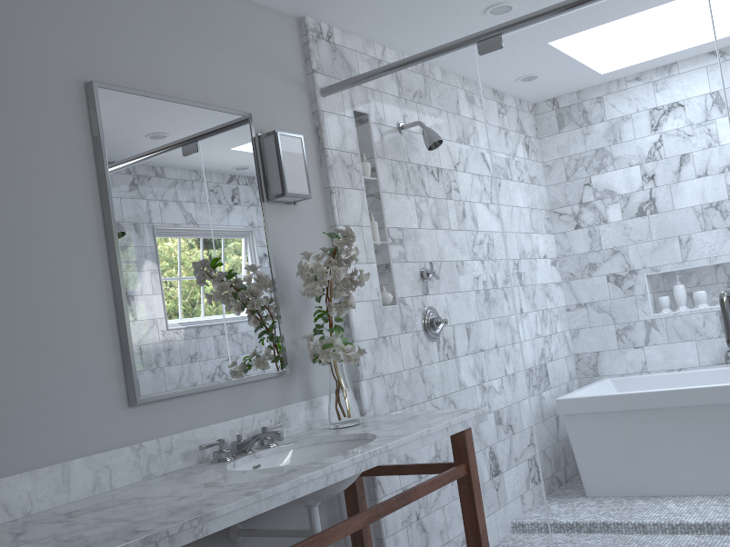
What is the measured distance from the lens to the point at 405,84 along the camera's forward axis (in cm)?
748

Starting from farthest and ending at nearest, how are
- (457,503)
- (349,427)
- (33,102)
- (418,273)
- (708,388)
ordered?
(418,273) → (457,503) → (708,388) → (349,427) → (33,102)

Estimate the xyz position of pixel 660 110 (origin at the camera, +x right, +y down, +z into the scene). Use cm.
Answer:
(265, -147, 715)

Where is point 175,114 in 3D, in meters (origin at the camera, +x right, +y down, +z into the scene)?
(-0.63, -0.53, 2.72)

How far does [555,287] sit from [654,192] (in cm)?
117

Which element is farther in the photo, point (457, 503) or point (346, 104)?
point (346, 104)

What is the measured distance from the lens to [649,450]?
5.48 metres

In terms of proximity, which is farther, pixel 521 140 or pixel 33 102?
pixel 521 140

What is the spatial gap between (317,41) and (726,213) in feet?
14.4

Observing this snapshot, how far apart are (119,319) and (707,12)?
653 centimetres

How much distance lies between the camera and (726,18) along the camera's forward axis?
7.00m

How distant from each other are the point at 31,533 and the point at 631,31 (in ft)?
23.2

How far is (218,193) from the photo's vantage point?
9.27 ft

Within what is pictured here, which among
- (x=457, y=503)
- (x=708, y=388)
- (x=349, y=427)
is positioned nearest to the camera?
(x=349, y=427)

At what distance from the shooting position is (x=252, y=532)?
2.61 metres

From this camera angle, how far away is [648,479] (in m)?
5.46

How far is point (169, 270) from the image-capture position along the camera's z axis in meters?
2.59

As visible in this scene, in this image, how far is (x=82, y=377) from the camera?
7.54 ft

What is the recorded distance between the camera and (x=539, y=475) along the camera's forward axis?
6.06 m

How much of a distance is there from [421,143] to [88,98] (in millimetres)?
4906

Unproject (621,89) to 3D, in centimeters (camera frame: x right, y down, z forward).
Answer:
(240, -172, 746)

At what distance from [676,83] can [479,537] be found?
5676 millimetres
